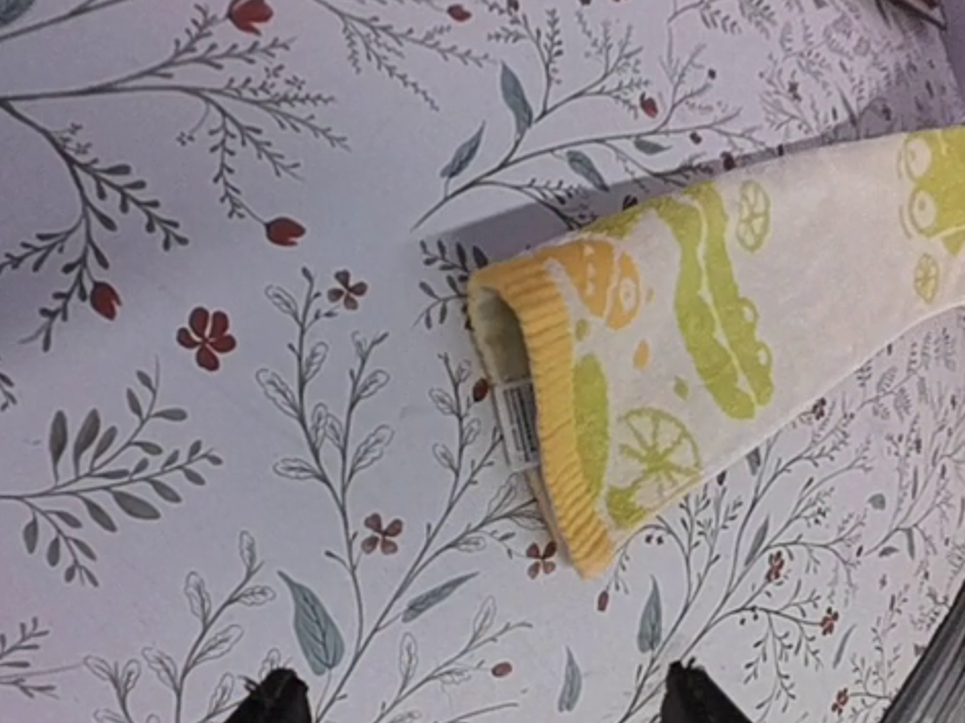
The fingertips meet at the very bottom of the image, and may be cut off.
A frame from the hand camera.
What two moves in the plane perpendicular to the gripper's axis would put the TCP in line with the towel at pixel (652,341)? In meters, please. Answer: It's 0.063 m to the right and 0.023 m down.
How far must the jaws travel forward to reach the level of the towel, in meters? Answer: 0.178 m.
